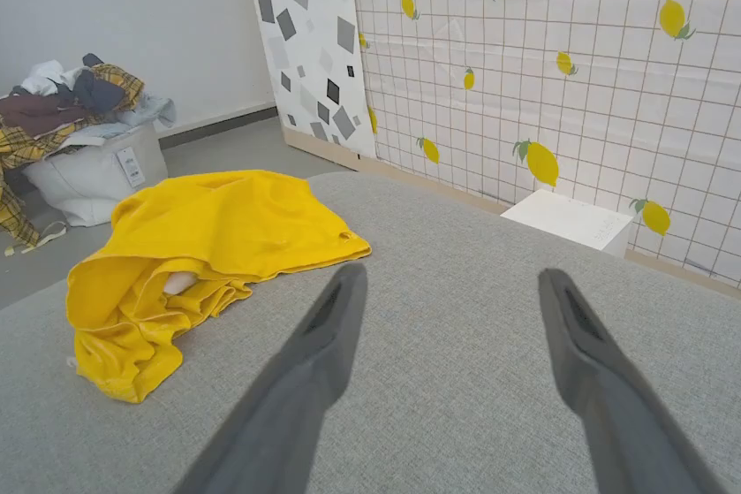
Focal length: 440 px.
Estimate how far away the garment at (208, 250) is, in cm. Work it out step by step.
Real span ≈ 22.7 cm
Edges: (75, 338), (308, 186)
Span in the image = √((308 - 75)² + (338 - 186)²) = 278 px
Depth = focal length · real span / span in the image = 440 · 22.7 / 278 = 35.9 cm
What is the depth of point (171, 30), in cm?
161.8
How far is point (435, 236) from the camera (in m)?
0.430
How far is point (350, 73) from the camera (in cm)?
126.0
